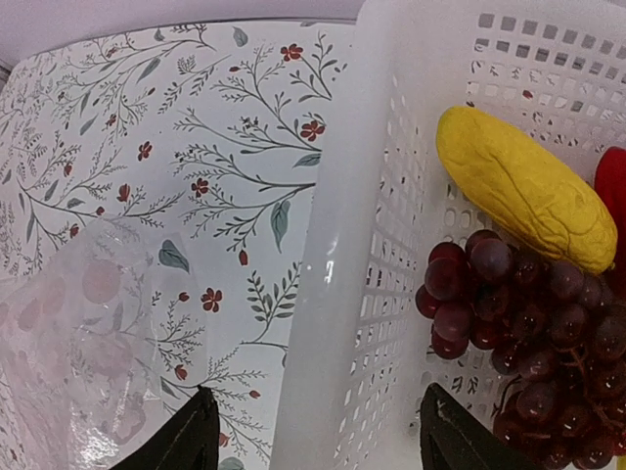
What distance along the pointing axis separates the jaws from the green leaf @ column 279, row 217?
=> about 13.5 centimetres
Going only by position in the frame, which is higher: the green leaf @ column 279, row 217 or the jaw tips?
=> the green leaf @ column 279, row 217
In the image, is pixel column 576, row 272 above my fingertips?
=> yes
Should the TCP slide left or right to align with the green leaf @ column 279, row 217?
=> left
